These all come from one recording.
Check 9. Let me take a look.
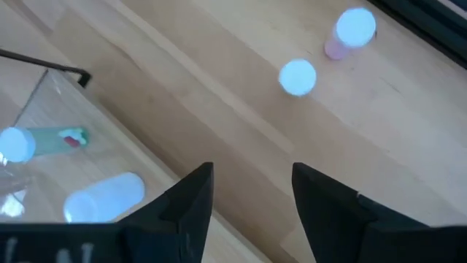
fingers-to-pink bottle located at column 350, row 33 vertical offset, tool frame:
up: 6.1 centimeters
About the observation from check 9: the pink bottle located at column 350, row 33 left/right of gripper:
right
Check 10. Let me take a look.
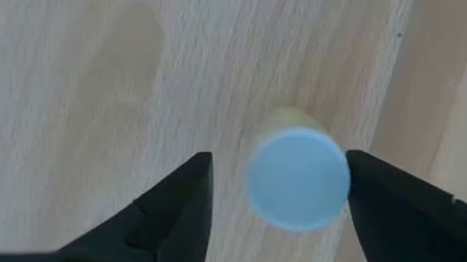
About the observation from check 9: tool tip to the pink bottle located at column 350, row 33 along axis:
8.8 centimeters
